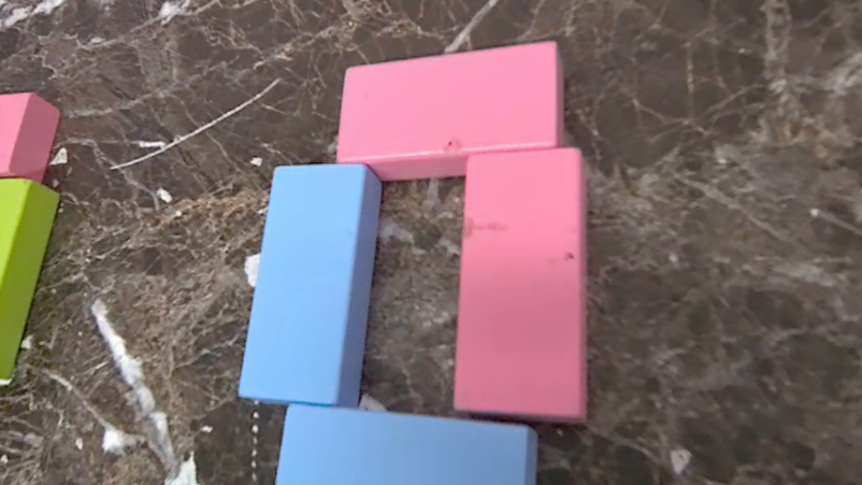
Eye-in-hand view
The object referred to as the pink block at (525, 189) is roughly 6.0 centimeters long.
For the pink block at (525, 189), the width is 2.9 centimeters.
